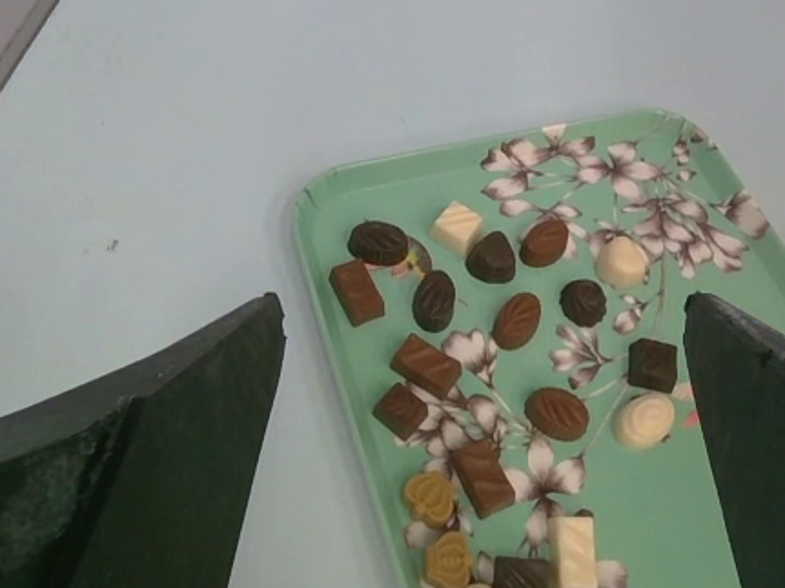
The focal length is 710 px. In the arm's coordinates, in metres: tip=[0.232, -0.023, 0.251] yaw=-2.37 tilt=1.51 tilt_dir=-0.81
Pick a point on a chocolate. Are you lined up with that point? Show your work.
Chocolate: pixel (490, 494)
Where the gripper would land, going straight down: (401, 546)
Offset right in the picture ≈ 0.042 m
Offset up in the picture ≈ 0.025 m
Picture right, in the arm's axes = (cos(yaw), sin(yaw)) = (cos(-2.37), sin(-2.37)) = (-0.717, -0.697)
Picture up, in the arm's axes = (-sin(yaw), cos(yaw)) = (0.697, -0.717)
Move = offset right × picture right + offset up × picture up = 0.042 × (-0.717, -0.697) + 0.025 × (0.697, -0.717) = (-0.013, -0.047) m
Goal = tip + move = (0.232, -0.023) + (-0.013, -0.047) = (0.219, -0.070) m
Length of the move = √((-0.013)² + (-0.047)²) = 0.049 m
Lined up (within 0.02 m)? 0.049 ≥ 0.02, so no
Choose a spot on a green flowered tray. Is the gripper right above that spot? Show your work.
Green flowered tray: pixel (640, 175)
Where the gripper would land, going straight down: (401, 546)
Offset right in the picture ≈ 0.155 m
Offset up in the picture ≈ 0.254 m
Picture right, in the arm's axes = (cos(yaw), sin(yaw)) = (cos(-2.37), sin(-2.37)) = (-0.717, -0.697)
Picture up, in the arm's axes = (-sin(yaw), cos(yaw)) = (0.697, -0.717)
Move = offset right × picture right + offset up × picture up = 0.155 × (-0.717, -0.697) + 0.254 × (0.697, -0.717) = (0.066, -0.290) m
Goal = tip + move = (0.232, -0.023) + (0.066, -0.290) = (0.298, -0.313) m
Length of the move = √(0.066² + (-0.290)²) = 0.297 m
Lined up (within 0.02 m)? 0.297 ≥ 0.02, so no
